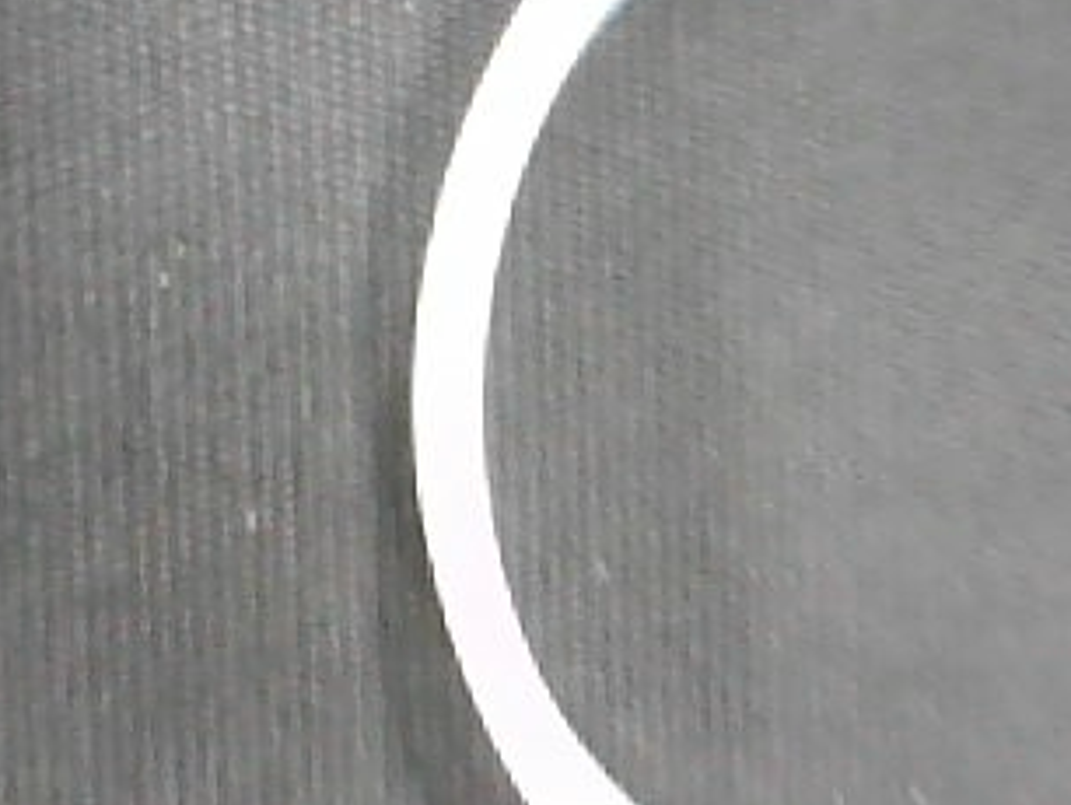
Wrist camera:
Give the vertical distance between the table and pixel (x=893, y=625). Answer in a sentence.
Measured up from the table, pixel (x=893, y=625) is at 0.0cm.
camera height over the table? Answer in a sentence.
The lens's height over the table is 20.5cm.
